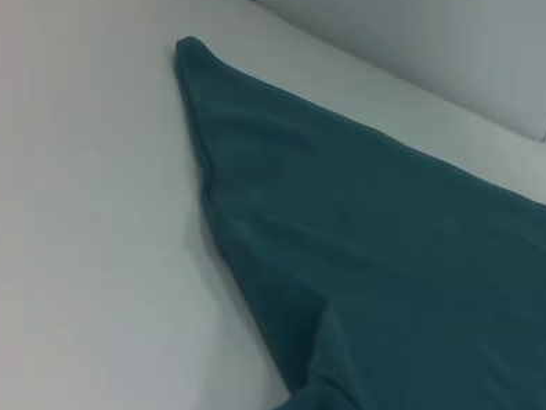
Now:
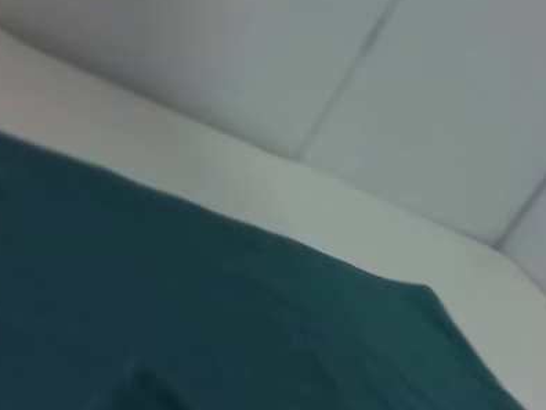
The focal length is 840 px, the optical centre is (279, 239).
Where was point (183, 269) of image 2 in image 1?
[462, 222]
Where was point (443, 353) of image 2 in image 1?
out of view
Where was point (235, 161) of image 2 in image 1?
[487, 138]
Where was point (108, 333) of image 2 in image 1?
[412, 263]
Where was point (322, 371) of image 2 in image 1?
out of view
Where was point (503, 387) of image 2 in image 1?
out of view
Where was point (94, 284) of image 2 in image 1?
[392, 223]
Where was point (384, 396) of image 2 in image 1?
out of view
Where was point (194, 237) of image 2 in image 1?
[466, 197]
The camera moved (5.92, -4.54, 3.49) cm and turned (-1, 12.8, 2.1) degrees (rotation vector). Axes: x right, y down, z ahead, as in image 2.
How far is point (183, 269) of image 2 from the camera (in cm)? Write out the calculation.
In image 1: (462, 222)
Lens distortion: small
With the camera's turn undone = (462, 222) rotated by (1, -12.8, -2.1) degrees = (271, 205)
Shift in x = 271 − 183 = 88 px
Pixels from centre = 271 − 279 = -8 px
Depth = (focal length × move right − pixels from centre × move ahead) / shift = (840 × 5.92 − (-8) × 3.49) / 88 = (4972.8 − (-27.92)) / 88 = 5000.72 / 88 = 56.8 cm
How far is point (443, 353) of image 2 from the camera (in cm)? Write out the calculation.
In image 1: out of view, so can't triangulate
Estimated depth ≈ 71.0 cm
